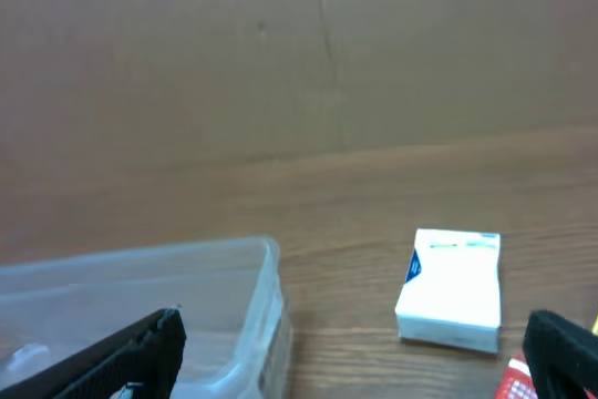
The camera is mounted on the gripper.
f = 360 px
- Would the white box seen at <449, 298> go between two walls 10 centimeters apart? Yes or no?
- Yes.
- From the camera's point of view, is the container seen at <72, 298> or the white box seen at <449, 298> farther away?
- The container is more distant.
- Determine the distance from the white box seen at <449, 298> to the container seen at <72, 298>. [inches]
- ~14.5 inches
